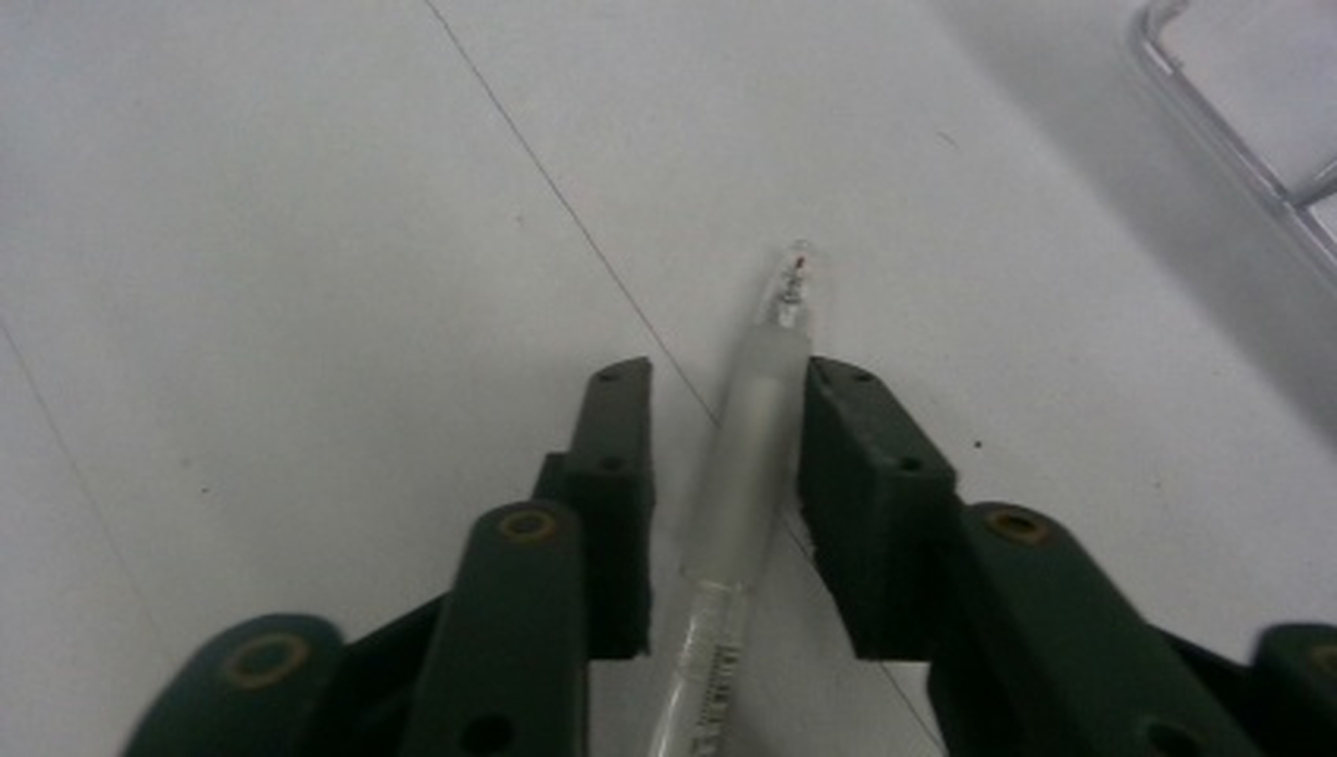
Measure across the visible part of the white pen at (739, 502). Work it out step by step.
True size ≈ 1.2 cm
Edge pixels: (702, 493), (775, 512)
Apparent size = √((775 - 702)² + (512 - 493)²) = 75 px
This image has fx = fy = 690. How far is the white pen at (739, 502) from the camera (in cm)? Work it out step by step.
Distance from the camera = focal length · true size / apparent size = 690 · 1.2 / 75 = 11.0 cm
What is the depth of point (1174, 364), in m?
0.112
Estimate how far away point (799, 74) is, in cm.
12.3
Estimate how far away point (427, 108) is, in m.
0.122
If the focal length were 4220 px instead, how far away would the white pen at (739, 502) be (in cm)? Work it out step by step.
Distance from the camera = focal length · true size / apparent size = 4220 · 1.2 / 75 = 67.5 cm
